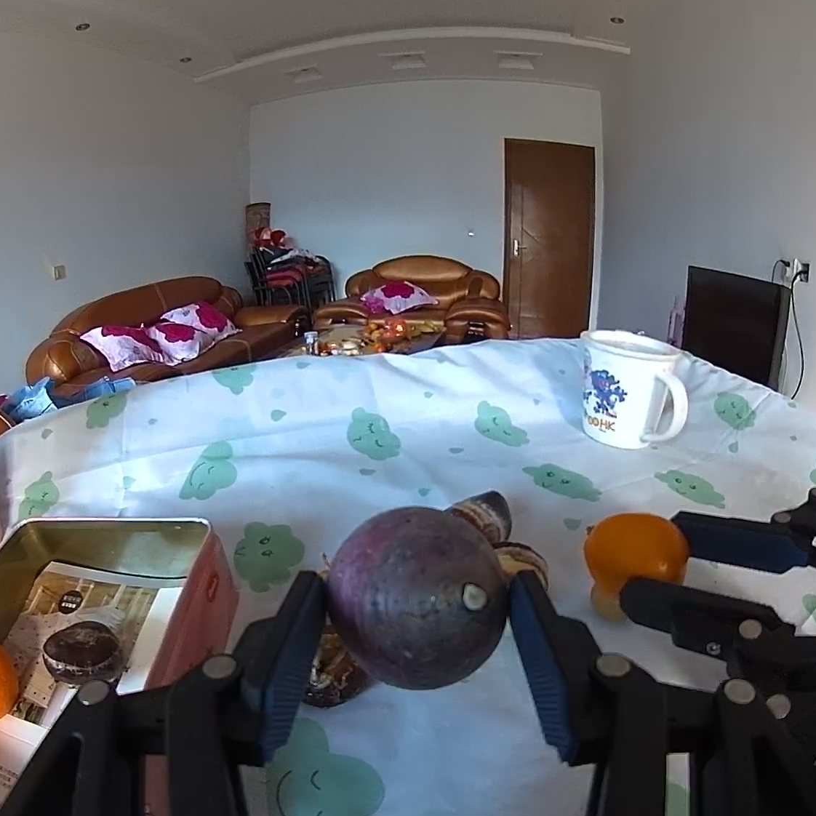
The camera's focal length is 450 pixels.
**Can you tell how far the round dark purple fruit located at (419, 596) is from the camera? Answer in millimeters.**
100 millimeters.

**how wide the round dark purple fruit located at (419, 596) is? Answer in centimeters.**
Around 4.6 centimeters across.

